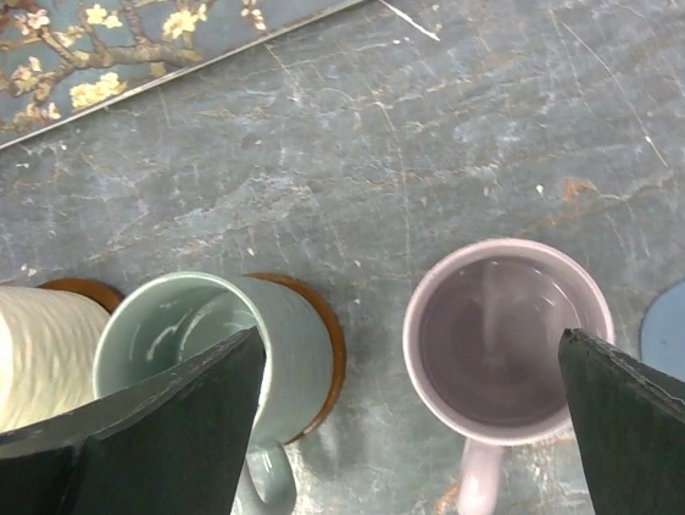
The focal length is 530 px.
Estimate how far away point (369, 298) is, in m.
0.33
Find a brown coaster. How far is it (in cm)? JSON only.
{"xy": [337, 332], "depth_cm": 32.5}
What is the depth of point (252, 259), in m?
0.35
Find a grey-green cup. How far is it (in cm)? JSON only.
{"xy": [187, 309], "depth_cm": 29.9}
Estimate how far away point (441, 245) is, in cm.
33.1
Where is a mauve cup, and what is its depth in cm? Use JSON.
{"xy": [506, 293], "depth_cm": 31.1}
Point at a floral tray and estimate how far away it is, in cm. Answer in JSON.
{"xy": [54, 49], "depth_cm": 37.6}
